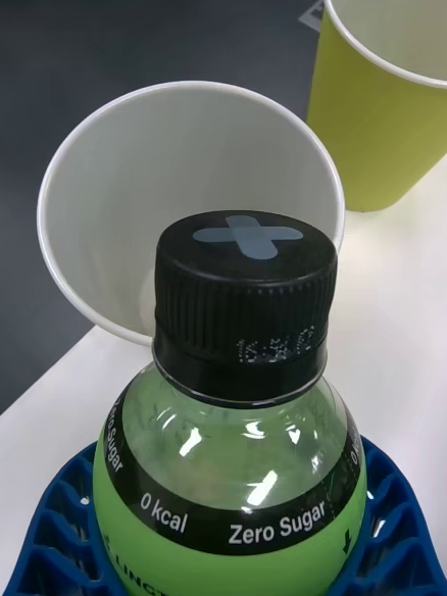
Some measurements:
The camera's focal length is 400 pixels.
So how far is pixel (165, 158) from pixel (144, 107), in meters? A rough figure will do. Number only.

0.05

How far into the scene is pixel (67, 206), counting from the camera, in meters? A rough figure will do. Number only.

0.30

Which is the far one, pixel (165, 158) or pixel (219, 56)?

pixel (219, 56)

